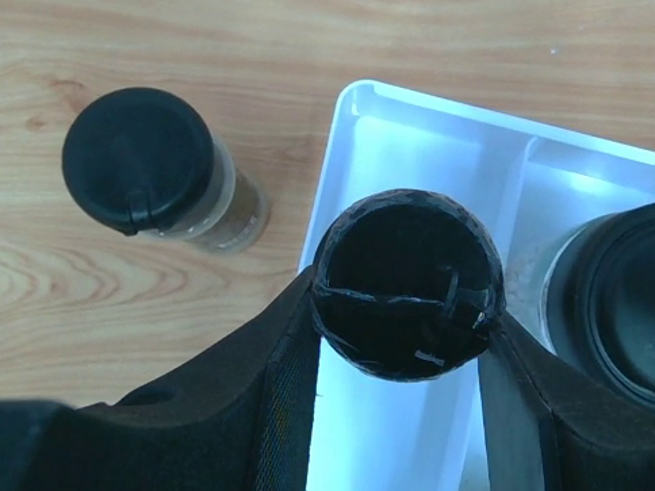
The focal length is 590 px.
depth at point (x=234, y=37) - 28.1cm
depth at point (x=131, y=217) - 16.7cm
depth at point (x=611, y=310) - 14.6cm
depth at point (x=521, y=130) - 22.6cm
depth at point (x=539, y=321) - 16.5cm
